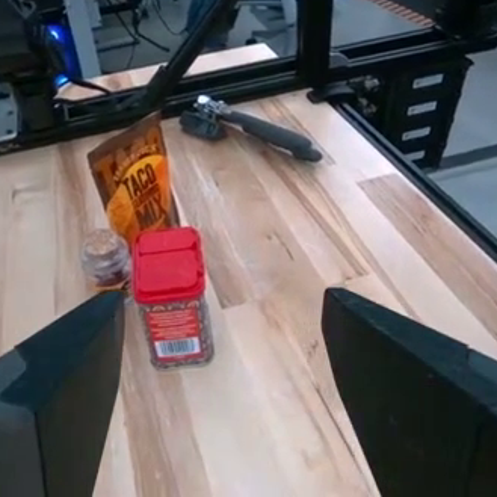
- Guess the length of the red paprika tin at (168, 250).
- My estimate is 9.8cm.
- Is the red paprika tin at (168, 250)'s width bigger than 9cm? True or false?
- False.
